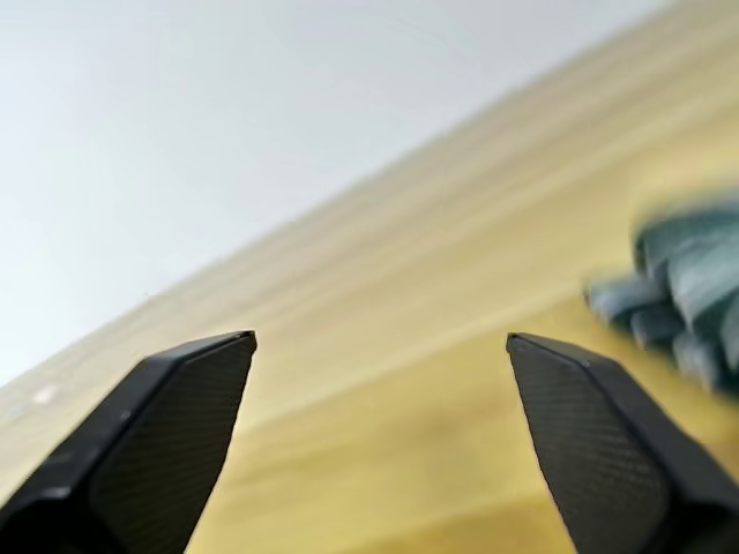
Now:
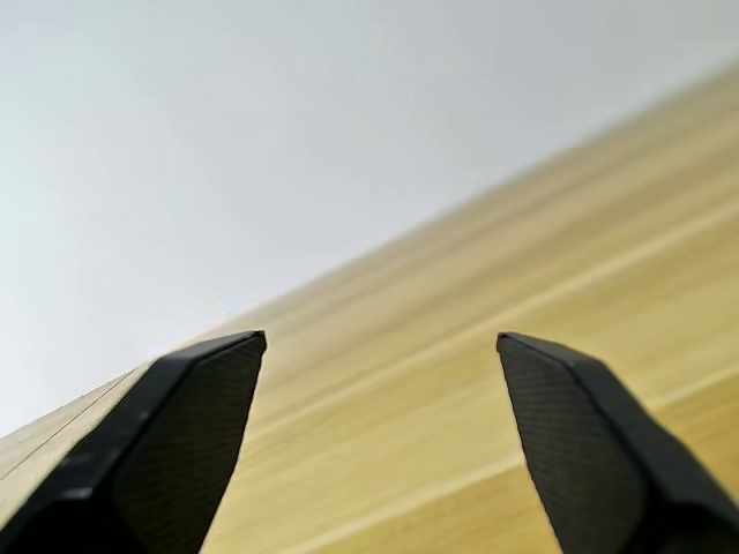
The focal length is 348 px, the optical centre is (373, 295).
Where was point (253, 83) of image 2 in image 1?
out of view
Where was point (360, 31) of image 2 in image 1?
out of view
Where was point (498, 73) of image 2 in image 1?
out of view
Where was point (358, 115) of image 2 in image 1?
out of view
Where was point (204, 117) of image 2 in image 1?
out of view
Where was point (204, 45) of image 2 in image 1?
out of view
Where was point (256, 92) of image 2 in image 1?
out of view
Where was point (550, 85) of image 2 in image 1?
out of view
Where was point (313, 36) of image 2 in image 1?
out of view
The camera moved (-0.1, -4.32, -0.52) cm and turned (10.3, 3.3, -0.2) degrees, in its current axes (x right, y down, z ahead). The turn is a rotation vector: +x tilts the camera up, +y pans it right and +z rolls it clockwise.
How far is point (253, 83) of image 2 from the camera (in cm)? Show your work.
Same point in image 1: out of view, so can't triangulate
Depth ≈ 47.7 cm
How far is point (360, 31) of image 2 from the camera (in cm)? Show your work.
Same point in image 1: out of view, so can't triangulate
Depth ≈ 45.2 cm
